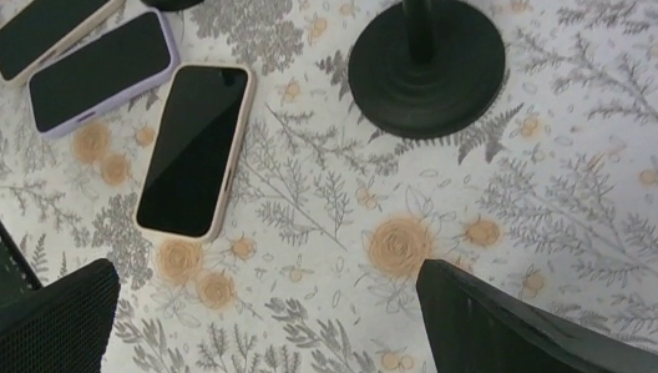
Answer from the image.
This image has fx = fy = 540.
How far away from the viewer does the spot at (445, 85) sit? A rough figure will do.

39 centimeters

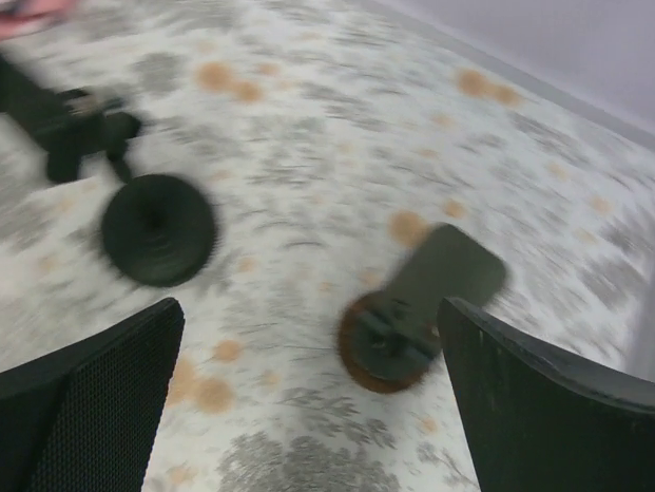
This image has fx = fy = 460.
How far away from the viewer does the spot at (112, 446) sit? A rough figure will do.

10 centimeters

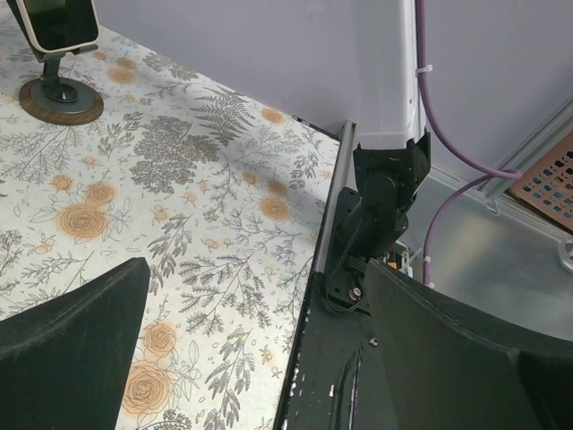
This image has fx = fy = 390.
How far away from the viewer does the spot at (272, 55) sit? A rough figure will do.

68 centimeters

